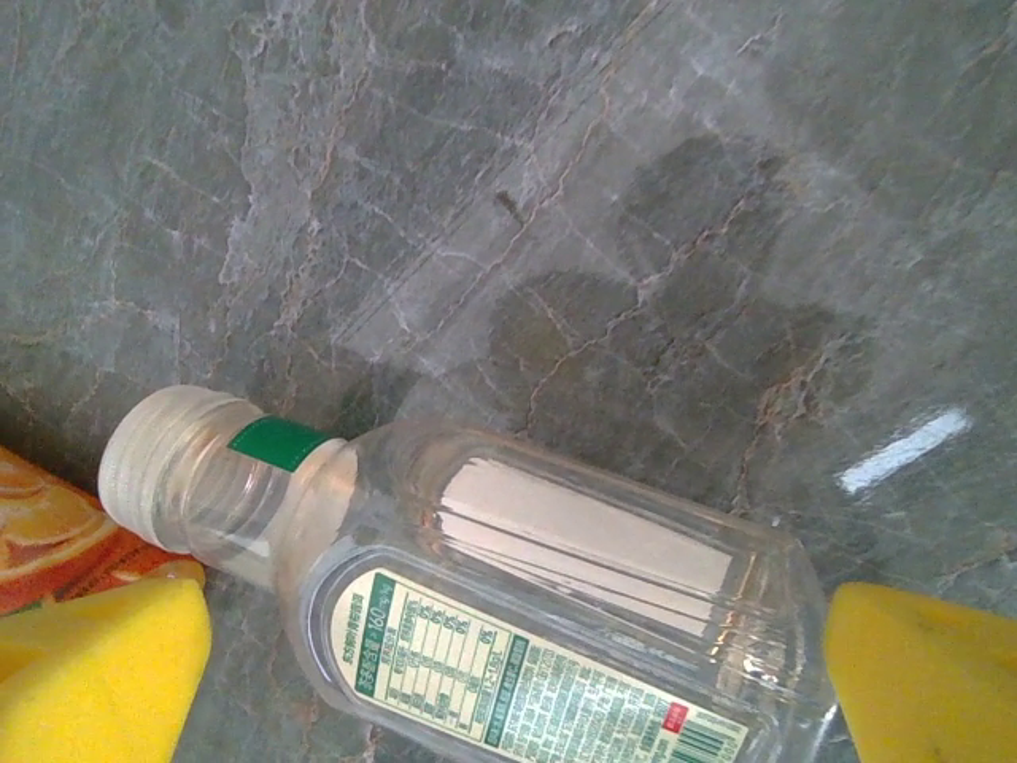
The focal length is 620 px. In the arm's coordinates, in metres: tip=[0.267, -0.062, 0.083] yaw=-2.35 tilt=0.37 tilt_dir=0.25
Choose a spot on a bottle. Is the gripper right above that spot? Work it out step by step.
Bottle: pixel (499, 600)
Where the gripper would land: (563, 524)
Offset right in the picture ≈ -0.009 m
Offset up in the picture ≈ -0.011 m
Picture right, in the arm's axes = (cos(yaw), sin(yaw)) = (cos(-2.35), sin(-2.35)) = (-0.703, -0.711)
Picture up, in the arm's axes = (-sin(yaw), cos(yaw)) = (0.711, -0.703)
Move = offset right × picture right + offset up × picture up = -0.009 × (-0.703, -0.711) + (-0.011) × (0.711, -0.703) = (-0.001, 0.014) m
Target = tip + move = (0.267, -0.062) + (-0.001, 0.014) = (0.266, -0.048) m
Distance to move = √((-0.001)² + 0.014²) = 0.014 m
Lined up (within 0.02 m)? 0.014 < 0.02, so yes
